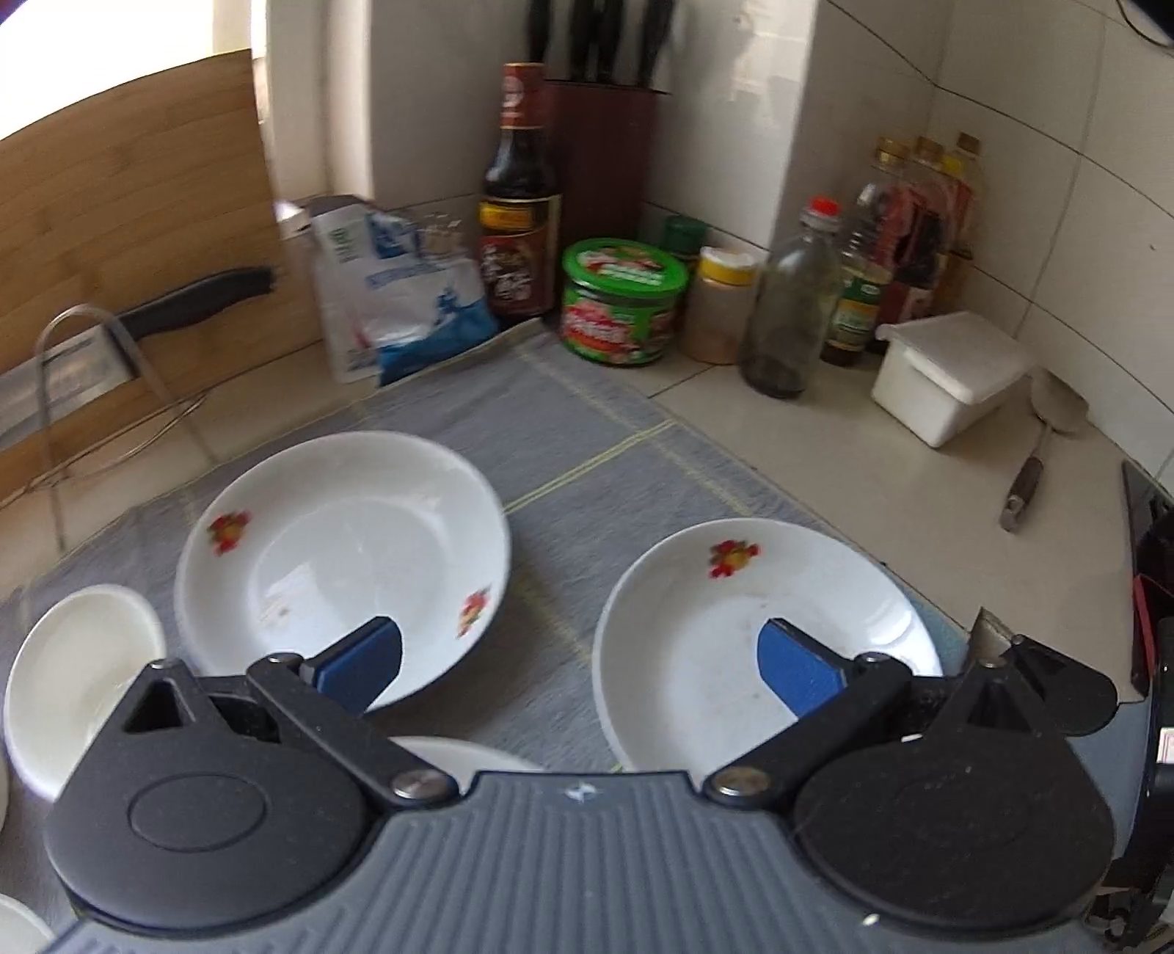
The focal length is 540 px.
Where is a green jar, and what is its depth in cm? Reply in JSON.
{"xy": [625, 286], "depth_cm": 42.2}
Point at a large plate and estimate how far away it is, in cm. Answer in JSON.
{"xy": [340, 531], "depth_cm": 30.8}
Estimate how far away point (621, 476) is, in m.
0.39
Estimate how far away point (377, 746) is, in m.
0.07
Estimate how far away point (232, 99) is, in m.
0.25
